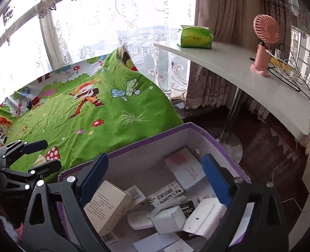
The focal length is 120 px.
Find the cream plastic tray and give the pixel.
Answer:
(207, 217)

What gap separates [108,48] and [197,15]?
0.581 meters

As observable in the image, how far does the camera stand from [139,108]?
30.2 centimetres

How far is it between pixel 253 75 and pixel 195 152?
249 millimetres

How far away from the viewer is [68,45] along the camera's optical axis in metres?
0.475

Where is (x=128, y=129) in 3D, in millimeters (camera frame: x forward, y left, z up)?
(255, 56, -7)

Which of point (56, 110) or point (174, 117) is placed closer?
point (174, 117)

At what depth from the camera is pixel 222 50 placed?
0.397 metres

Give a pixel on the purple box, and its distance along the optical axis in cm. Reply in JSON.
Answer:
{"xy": [154, 137], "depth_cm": 23.3}

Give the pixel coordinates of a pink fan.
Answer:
(264, 45)

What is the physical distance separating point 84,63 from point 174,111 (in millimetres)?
615

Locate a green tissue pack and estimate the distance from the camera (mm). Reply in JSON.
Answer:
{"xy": [194, 39], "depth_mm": 368}

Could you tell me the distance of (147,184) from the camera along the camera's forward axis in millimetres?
270

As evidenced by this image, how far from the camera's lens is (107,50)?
59.4cm

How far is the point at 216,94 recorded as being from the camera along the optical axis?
94.4 cm

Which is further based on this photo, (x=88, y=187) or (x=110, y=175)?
(x=110, y=175)

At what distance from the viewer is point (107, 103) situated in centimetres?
34.0

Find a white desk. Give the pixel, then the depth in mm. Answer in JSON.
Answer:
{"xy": [244, 73], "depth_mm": 230}

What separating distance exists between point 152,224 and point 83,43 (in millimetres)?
824

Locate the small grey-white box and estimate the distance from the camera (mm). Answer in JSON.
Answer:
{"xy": [168, 219], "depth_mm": 159}

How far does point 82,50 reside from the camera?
53.2cm

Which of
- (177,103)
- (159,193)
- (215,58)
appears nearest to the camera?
(159,193)

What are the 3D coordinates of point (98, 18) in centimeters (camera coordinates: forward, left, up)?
(43.4, 31.6, 58.0)
